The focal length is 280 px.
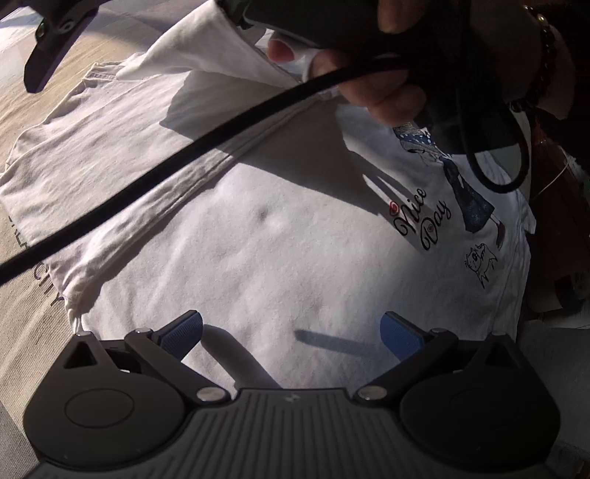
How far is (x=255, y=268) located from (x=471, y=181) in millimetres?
268

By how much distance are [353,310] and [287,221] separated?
0.246ft

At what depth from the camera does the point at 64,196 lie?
0.146m

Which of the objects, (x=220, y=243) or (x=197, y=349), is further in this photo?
(x=220, y=243)

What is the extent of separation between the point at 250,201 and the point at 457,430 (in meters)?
0.175

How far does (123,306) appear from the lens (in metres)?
0.142

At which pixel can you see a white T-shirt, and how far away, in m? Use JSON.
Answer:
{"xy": [276, 239], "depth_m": 0.182}

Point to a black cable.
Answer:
(147, 177)

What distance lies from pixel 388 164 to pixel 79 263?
25.7 centimetres

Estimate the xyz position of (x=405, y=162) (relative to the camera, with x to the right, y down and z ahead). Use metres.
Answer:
(0.108, -0.082, 0.239)

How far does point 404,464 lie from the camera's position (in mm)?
35

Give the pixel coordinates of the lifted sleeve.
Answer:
(206,48)

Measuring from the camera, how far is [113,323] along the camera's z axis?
0.136 m

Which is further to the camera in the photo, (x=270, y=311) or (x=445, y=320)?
(x=445, y=320)

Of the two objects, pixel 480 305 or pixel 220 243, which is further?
pixel 480 305

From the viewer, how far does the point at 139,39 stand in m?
0.223

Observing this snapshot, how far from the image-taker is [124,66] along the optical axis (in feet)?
0.643

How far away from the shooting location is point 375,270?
0.192 meters

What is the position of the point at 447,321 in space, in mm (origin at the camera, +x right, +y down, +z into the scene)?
(125, 59, 194)

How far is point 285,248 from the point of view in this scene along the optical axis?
181 mm
